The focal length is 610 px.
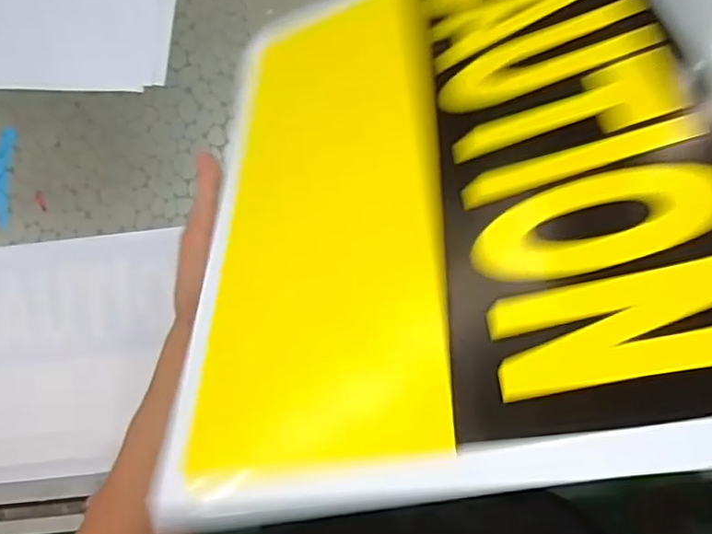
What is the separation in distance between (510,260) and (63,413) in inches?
22.52

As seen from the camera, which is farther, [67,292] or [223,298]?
[67,292]

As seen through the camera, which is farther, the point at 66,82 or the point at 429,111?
the point at 66,82

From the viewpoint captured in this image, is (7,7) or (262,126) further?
(7,7)

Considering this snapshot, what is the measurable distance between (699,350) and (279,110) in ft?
0.87

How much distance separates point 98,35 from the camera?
0.67 metres

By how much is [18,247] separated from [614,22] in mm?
603

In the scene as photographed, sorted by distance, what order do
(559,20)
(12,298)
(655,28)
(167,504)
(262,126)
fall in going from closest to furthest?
(167,504)
(655,28)
(559,20)
(262,126)
(12,298)

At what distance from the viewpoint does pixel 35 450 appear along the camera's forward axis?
2.050 feet

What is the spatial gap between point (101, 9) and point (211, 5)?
126 mm

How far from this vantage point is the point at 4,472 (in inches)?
24.28

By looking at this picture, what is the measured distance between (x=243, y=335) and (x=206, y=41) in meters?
0.50

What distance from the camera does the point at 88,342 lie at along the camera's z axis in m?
0.64

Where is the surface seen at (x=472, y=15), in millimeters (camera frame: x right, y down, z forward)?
(62, -140, 356)

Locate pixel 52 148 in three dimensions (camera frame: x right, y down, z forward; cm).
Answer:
(-34.5, -13.4, 65.4)

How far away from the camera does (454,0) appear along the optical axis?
1.216ft

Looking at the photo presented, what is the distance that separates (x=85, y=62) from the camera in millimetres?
667

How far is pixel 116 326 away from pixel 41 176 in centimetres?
19.1

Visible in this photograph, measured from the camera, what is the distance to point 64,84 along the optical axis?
0.66 meters

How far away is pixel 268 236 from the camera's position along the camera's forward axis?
1.081 ft

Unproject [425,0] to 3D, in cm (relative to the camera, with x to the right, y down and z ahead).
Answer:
(3.9, -16.1, 38.2)

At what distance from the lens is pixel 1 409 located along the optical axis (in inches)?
24.67

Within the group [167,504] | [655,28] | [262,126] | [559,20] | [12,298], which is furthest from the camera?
[12,298]
